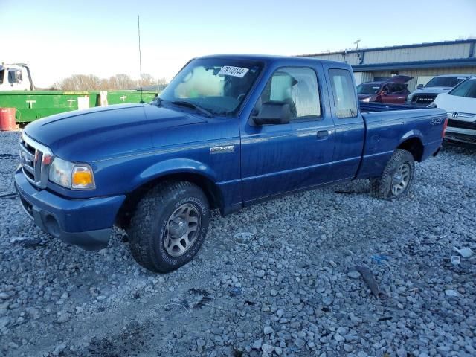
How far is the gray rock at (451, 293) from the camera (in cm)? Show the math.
Edges: (445, 293), (459, 293)
Real size ≈ 12.4 cm
Apparent size = 459 - 445 = 14 px
Focal length ≈ 360 px
Depth = focal length × real size / apparent size = 360 × 12.4 / 14 = 318.9 cm
